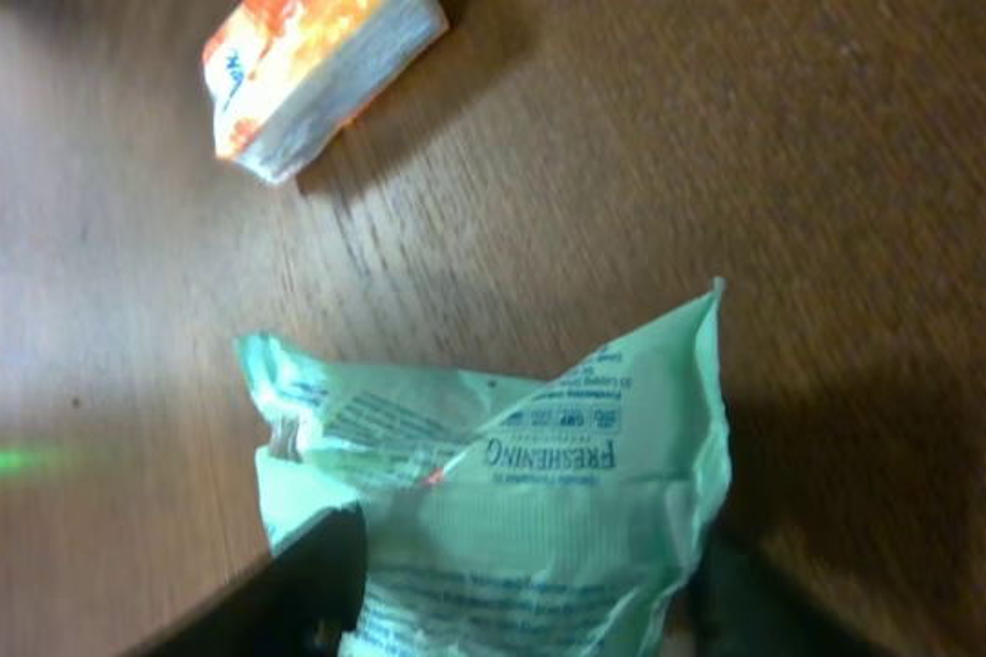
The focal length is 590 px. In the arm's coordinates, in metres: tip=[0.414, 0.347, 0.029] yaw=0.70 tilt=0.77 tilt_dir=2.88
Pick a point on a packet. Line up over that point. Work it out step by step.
Packet: pixel (539, 486)
Spot straight below the gripper: (510, 544)
Error right in the image ≈ 0.009 m
Error up in the image ≈ 0.009 m
Image right, in the arm's axes = (cos(yaw), sin(yaw)) = (cos(0.70), sin(0.70)) = (0.765, 0.644)
Image up, in the arm's axes = (-sin(yaw), cos(yaw)) = (-0.644, 0.765)
Move = error right × image right + error up × image up = 0.009 × (0.765, 0.644) + 0.009 × (-0.644, 0.765) = (0.001, 0.013) m
Target = tip + move = (0.414, 0.347) + (0.001, 0.013) = (0.415, 0.360) m
Length of the move = √(0.001² + 0.013²) = 0.013 m
Lined up already (within 0.02 m)? 0.013 < 0.02, so yes
